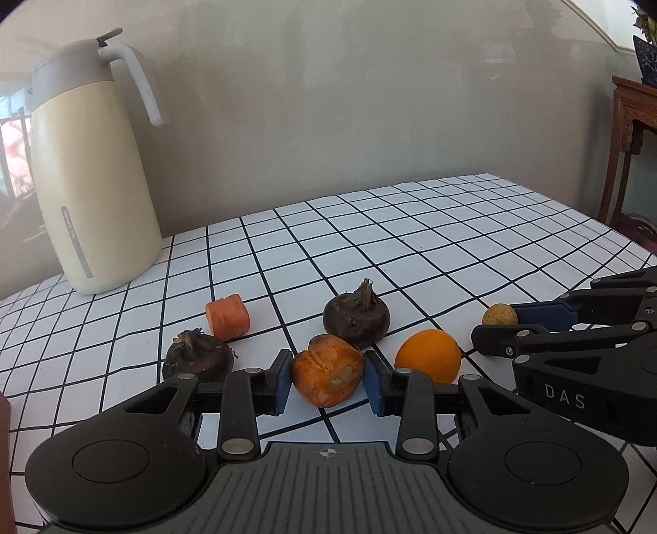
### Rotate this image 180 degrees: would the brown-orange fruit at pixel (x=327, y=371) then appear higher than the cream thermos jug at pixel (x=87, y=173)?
yes

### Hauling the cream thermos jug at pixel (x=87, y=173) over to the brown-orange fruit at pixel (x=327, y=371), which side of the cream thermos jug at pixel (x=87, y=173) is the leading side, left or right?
right

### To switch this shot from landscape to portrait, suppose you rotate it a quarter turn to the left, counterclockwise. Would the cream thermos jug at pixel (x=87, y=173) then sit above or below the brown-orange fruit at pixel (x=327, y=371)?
below

